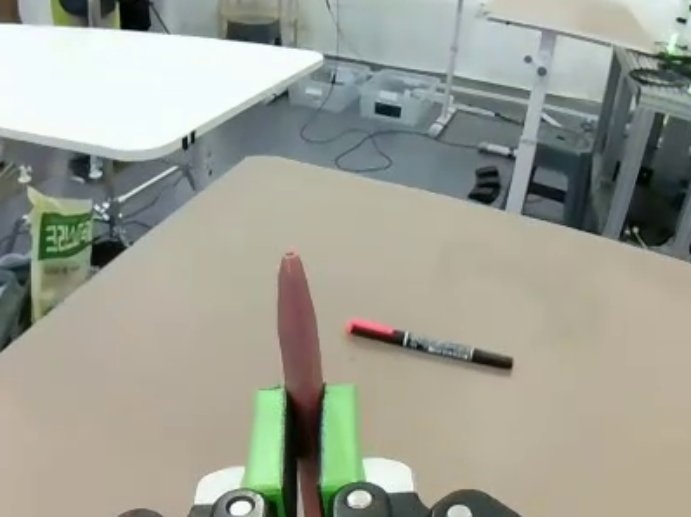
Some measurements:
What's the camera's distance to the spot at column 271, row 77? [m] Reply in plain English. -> I'd say 1.06 m.
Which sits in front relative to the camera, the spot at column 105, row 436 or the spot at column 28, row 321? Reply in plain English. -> The spot at column 105, row 436 is nearer.
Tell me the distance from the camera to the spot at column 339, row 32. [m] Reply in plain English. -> About 4.20 m.
